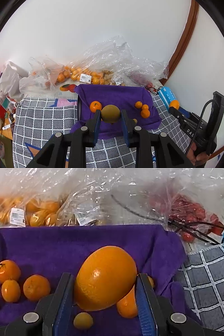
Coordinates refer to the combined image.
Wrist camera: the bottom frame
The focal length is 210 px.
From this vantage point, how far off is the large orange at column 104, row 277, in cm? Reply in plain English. The large orange at column 104, row 277 sits 10.5 cm from the camera.
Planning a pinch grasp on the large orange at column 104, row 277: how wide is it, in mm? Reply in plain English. The large orange at column 104, row 277 measures 41 mm across.
